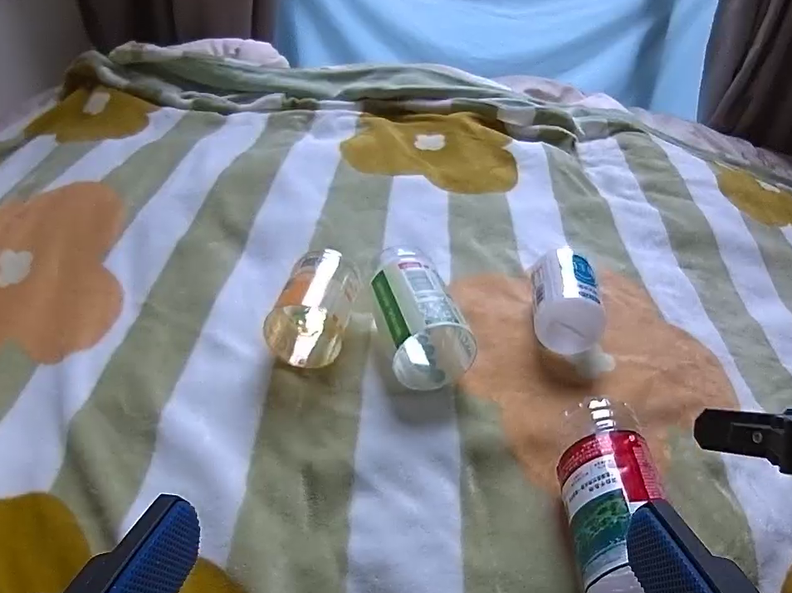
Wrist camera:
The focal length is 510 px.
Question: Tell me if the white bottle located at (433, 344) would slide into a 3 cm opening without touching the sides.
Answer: no

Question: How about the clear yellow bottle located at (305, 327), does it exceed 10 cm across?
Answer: no

